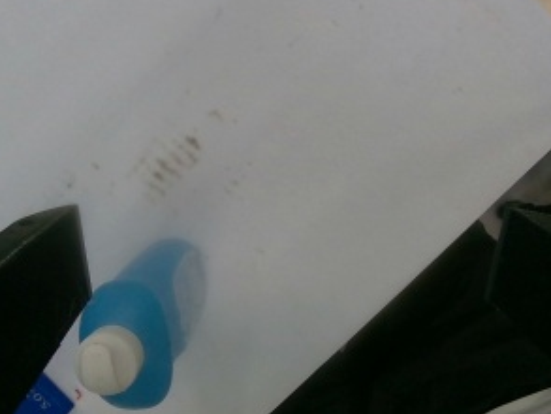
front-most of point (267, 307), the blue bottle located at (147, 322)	The blue bottle located at (147, 322).
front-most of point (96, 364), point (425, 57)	Point (96, 364).
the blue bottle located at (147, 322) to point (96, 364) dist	0.036 m.
